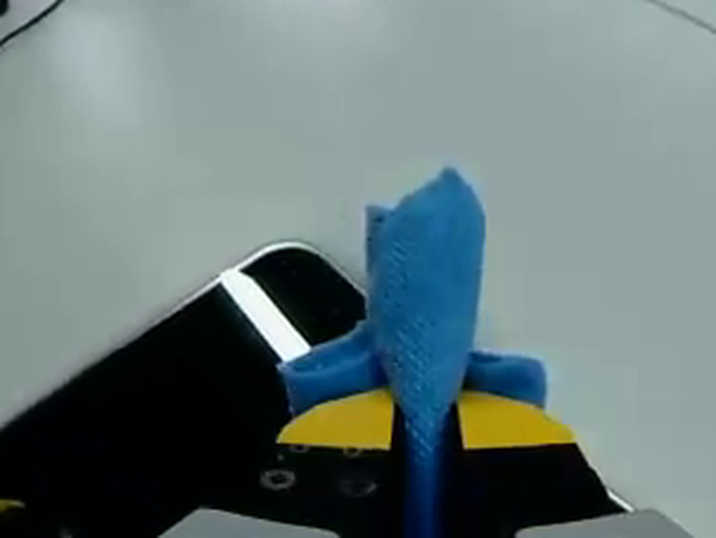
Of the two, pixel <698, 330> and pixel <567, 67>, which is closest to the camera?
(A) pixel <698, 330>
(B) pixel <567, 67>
A
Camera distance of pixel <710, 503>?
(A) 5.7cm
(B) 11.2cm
B
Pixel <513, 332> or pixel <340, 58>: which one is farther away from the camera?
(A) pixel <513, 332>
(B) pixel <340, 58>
B
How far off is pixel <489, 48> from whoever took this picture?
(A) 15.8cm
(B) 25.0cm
B
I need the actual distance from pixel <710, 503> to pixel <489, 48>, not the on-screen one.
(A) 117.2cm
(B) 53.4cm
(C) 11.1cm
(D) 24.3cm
D
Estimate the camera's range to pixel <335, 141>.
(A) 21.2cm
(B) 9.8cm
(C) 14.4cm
A
